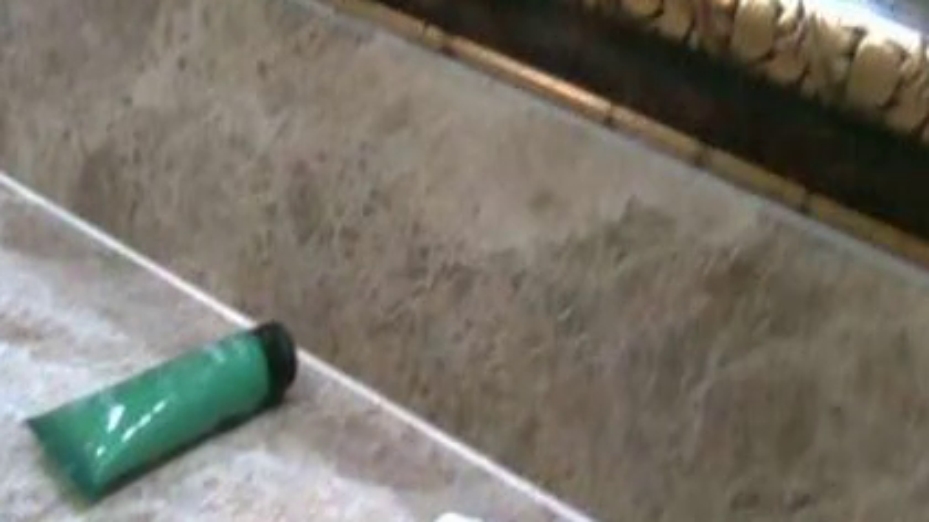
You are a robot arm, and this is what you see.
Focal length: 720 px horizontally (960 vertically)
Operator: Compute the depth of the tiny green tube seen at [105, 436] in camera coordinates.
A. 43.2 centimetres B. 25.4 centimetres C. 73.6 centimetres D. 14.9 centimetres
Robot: B
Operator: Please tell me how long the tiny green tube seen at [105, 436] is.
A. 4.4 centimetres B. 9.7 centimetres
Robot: B
